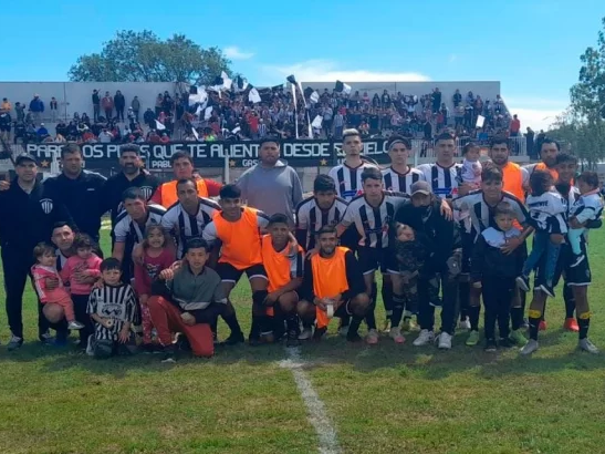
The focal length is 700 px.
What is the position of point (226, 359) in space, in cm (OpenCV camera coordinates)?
(-73, 126, 664)

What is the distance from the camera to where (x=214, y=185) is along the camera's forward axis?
861 centimetres

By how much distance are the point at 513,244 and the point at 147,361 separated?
12.0 ft

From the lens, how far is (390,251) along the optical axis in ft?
23.8

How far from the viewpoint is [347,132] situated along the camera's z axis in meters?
7.96

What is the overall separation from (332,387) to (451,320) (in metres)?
1.90

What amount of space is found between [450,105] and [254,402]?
37117mm

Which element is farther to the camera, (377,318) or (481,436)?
(377,318)

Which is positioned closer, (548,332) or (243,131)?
(548,332)

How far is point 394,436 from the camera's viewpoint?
452 centimetres

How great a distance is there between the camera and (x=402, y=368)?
20.2ft

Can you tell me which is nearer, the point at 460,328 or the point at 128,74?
the point at 460,328

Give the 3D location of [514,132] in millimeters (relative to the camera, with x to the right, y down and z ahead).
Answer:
(10430, -4646, 34326)

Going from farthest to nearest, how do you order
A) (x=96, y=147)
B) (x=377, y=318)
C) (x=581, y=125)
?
1. (x=581, y=125)
2. (x=96, y=147)
3. (x=377, y=318)

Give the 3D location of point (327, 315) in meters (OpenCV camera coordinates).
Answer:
(0.26, 0.89, 7.04)

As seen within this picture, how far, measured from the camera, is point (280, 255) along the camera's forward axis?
7217mm

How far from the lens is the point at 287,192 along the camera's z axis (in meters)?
7.98

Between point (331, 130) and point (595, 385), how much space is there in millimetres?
31254

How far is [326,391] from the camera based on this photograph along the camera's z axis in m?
5.52

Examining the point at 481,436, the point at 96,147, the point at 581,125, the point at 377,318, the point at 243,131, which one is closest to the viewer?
the point at 481,436

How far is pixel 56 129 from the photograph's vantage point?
1328 inches

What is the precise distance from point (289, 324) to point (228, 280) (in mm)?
798

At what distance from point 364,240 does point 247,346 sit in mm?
1652
